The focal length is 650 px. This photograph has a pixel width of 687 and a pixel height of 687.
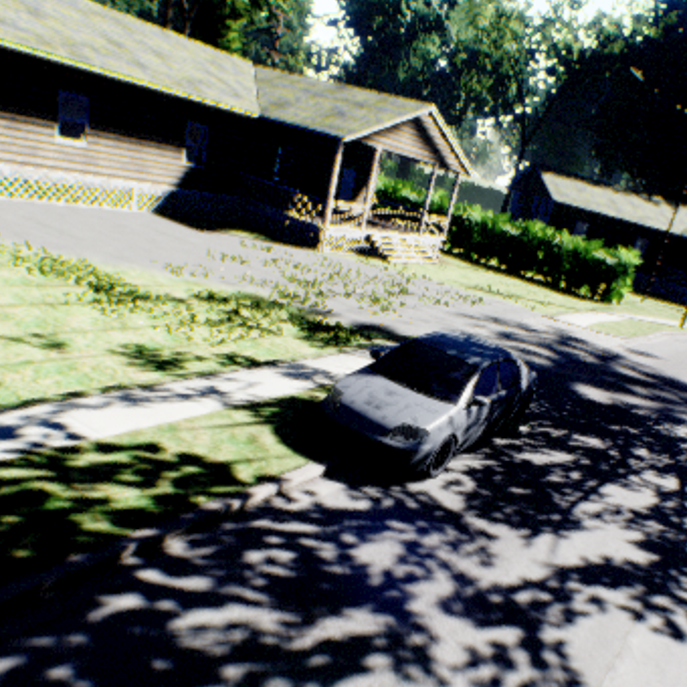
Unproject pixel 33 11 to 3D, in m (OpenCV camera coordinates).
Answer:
(-9.53, -10.28, 23.78)

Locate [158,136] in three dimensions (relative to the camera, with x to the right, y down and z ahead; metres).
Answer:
(-6.54, -7.40, 26.30)

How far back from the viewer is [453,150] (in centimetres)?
3268

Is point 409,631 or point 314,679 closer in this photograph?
point 314,679

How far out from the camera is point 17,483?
284 inches

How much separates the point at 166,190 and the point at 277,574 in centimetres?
2307

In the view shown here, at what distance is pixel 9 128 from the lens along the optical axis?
22312 millimetres

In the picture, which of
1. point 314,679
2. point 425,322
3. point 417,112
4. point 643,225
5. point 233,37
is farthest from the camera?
point 233,37

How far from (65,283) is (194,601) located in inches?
428

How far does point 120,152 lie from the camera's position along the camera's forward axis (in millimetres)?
25324

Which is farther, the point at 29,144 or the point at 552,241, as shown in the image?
the point at 552,241

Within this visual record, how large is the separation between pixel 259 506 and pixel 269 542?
30.4 inches

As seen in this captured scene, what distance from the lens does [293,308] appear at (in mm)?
17633

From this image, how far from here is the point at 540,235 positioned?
37.2 m

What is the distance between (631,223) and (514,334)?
30.9m

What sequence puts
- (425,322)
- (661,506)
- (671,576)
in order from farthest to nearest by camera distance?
(425,322)
(661,506)
(671,576)

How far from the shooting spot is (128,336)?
1276 cm

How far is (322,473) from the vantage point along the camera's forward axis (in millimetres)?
8838

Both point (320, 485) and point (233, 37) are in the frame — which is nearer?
point (320, 485)

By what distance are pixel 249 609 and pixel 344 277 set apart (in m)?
18.0

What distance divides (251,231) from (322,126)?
5.23 metres

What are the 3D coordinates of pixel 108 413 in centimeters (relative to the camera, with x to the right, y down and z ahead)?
(-311, 100, 926)

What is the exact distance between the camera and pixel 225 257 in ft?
71.6
